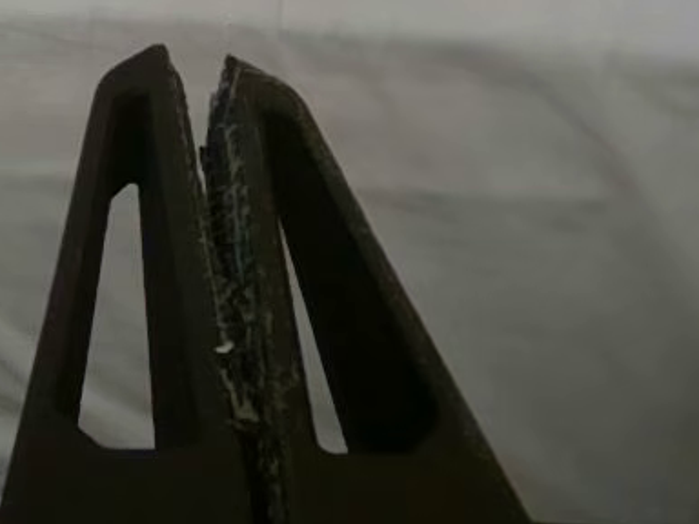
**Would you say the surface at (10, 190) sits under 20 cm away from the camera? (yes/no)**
no

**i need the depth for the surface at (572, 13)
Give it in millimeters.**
around 392 mm

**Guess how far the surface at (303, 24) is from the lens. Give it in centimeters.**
around 38.2 cm

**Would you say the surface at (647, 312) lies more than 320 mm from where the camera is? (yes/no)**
yes

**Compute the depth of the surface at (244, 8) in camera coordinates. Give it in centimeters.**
around 38.0 cm

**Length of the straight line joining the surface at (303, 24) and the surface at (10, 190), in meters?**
around 0.116 m

